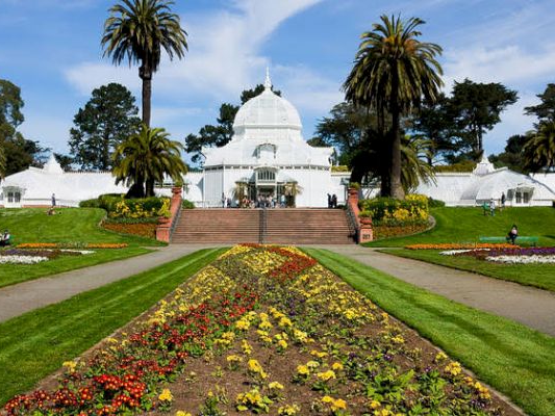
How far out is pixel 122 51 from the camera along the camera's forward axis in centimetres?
4616

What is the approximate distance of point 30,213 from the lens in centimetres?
4553

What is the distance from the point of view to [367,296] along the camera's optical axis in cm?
1265

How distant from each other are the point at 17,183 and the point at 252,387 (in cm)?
6380

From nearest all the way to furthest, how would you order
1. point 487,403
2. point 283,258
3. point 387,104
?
point 487,403
point 283,258
point 387,104

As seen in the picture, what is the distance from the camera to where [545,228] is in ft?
136

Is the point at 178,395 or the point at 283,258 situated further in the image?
the point at 283,258

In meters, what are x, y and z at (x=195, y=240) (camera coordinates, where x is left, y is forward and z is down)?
(5.48, 37.57, 2.18)

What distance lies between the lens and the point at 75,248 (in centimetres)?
2993

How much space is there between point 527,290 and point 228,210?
3035 cm

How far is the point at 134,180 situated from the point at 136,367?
127 feet

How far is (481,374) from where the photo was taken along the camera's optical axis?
6.81 metres

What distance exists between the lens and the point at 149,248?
108ft

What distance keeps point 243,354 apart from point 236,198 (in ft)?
167

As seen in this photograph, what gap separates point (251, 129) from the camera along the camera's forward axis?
64520 millimetres

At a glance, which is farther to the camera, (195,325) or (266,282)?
(266,282)

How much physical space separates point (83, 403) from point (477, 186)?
62400mm

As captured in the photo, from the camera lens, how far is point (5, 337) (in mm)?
8832

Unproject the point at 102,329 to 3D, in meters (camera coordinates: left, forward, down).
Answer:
(2.93, 9.43, 2.03)

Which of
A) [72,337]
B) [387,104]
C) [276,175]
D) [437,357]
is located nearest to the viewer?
[437,357]

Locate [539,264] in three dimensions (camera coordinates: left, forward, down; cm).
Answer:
(-946, 2058, 205)

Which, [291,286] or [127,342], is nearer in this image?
[127,342]

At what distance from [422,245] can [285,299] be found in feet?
69.4
